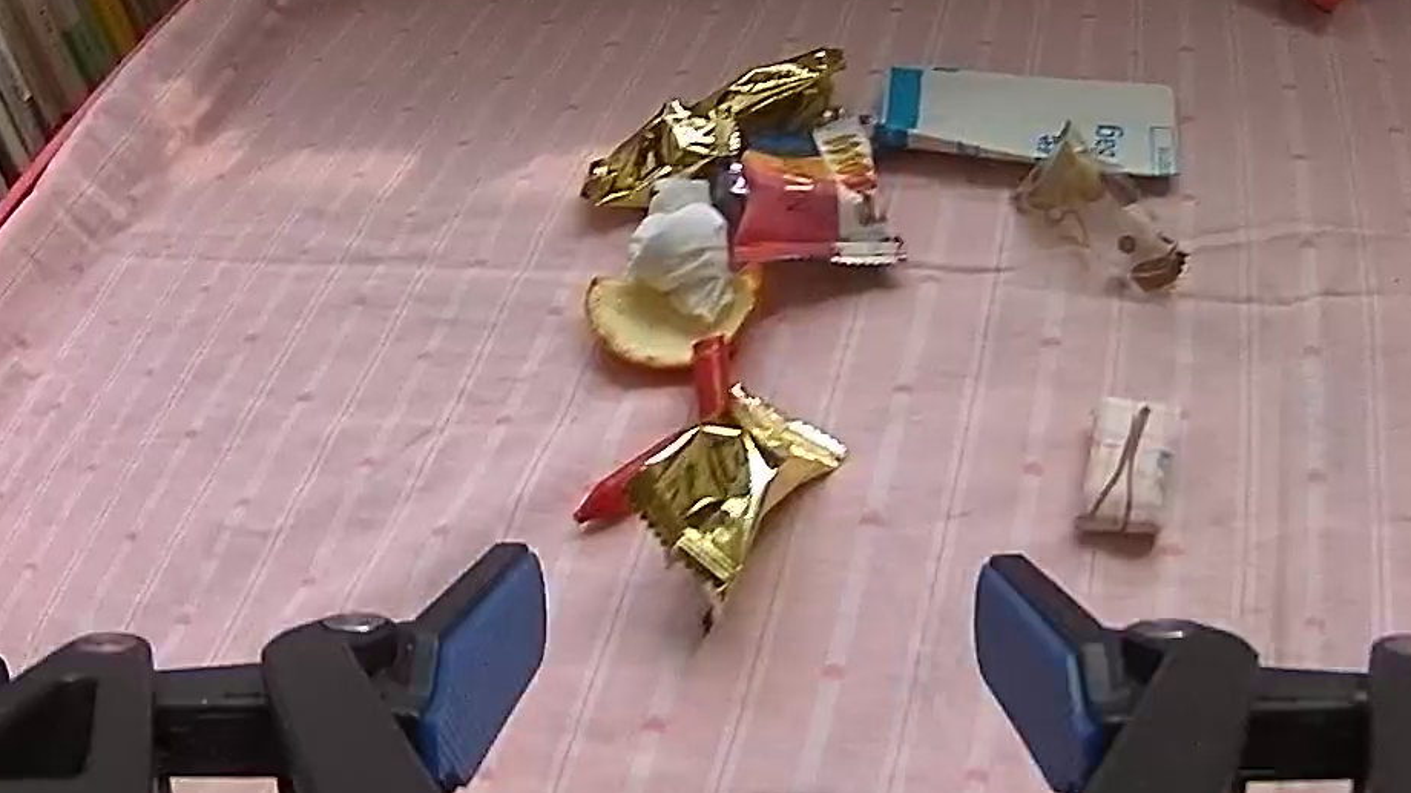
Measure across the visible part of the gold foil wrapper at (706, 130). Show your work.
True span ≈ 11.7 cm
Endpoints: (581, 190), (841, 66)
Apparent span = √((841 - 581)² + (190 - 66)²) = 288 px
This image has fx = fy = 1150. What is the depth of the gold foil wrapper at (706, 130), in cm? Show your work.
Depth = focal length · true span / apparent span = 1150 · 11.7 / 288 = 46.7 cm
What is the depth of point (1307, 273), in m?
0.37
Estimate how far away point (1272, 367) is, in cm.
35.1
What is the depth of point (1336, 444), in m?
0.33
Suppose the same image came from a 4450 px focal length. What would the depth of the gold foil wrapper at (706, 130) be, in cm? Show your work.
Depth = focal length · true span / apparent span = 4450 · 11.7 / 288 = 180.8 cm
